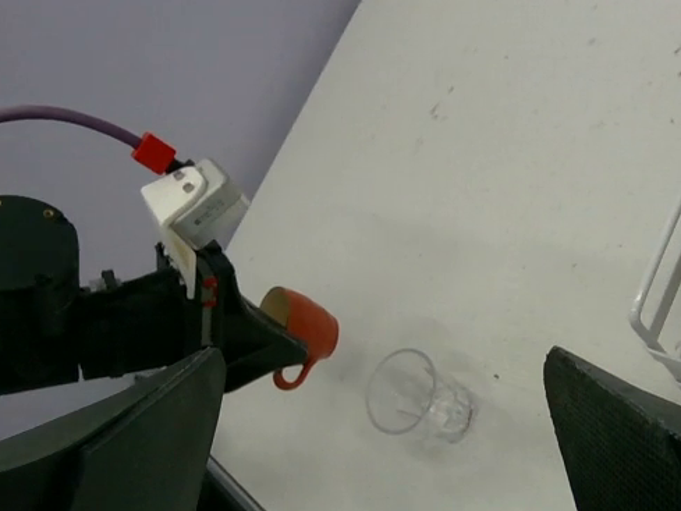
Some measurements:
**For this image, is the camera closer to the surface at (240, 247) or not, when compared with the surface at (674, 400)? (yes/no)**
No.

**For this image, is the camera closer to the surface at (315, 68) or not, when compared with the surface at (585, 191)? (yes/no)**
No.

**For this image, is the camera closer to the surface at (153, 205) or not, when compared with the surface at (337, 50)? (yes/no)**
Yes.

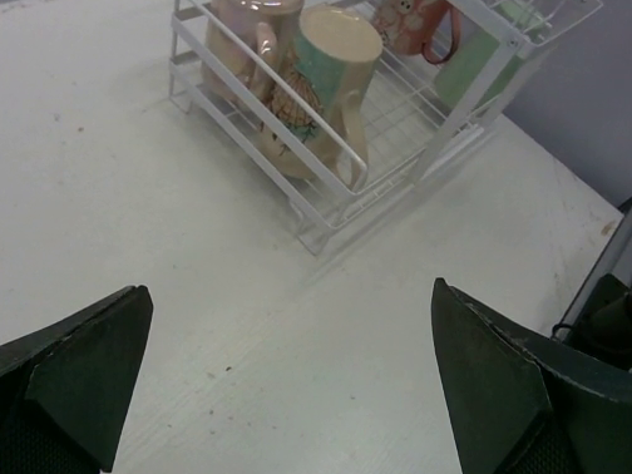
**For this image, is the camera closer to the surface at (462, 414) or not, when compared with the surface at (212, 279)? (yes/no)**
Yes.

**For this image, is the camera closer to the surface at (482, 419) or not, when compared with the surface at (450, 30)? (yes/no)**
Yes.

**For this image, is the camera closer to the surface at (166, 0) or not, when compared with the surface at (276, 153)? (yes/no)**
No.

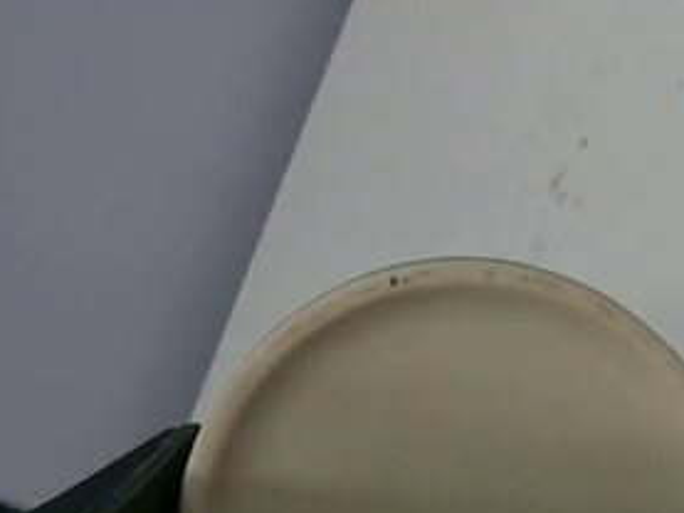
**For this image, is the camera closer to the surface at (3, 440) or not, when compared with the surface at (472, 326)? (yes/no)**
No.

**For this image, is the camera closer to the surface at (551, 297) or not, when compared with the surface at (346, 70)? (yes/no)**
Yes.

